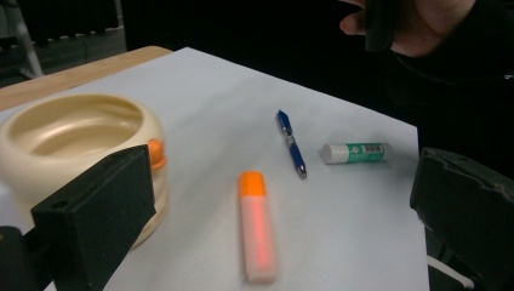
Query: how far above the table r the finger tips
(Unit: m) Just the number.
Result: 0.140
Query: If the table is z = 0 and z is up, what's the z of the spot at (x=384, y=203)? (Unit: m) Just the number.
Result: 0.000
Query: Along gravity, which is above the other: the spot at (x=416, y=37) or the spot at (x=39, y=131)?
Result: spot at (x=416, y=37)
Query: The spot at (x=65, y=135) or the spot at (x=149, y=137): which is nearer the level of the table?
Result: spot at (x=65, y=135)
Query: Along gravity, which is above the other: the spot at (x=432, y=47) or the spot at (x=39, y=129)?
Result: spot at (x=432, y=47)
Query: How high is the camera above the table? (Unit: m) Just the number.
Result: 0.213
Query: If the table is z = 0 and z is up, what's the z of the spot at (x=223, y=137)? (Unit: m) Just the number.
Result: 0.000
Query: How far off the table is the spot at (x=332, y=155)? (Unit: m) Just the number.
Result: 0.017
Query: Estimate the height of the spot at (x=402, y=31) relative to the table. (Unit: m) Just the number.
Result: 0.174
